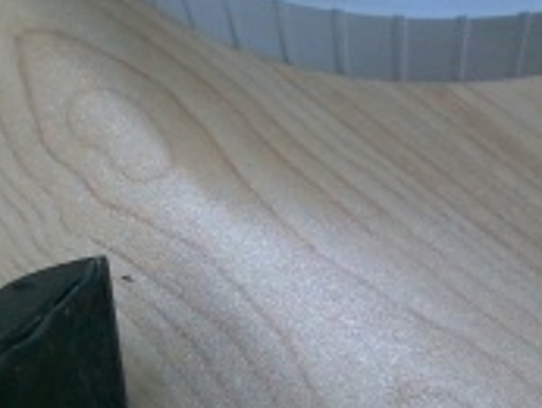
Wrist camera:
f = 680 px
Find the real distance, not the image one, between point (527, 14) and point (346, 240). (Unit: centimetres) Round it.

roughly 5 centimetres

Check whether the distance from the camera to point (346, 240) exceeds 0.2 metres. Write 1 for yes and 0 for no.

0

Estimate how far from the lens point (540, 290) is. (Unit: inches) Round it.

roughly 4 inches

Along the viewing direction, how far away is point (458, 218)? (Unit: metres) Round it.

roughly 0.10 metres

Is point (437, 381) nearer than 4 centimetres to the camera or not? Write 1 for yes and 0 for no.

0

